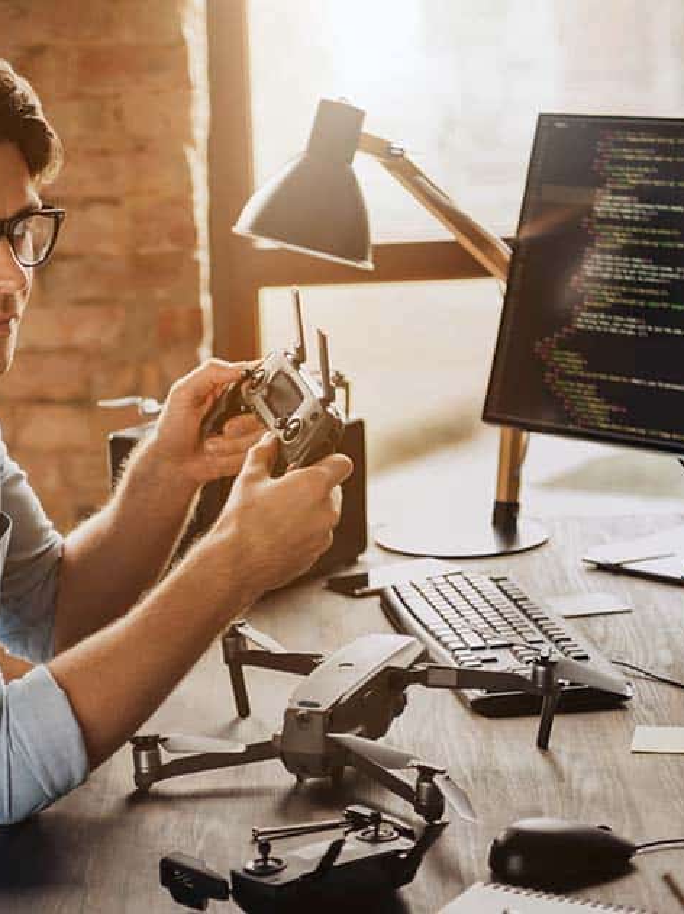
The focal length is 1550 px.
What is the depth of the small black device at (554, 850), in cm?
112.9
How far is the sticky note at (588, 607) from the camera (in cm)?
177.2
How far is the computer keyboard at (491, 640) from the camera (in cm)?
164.6
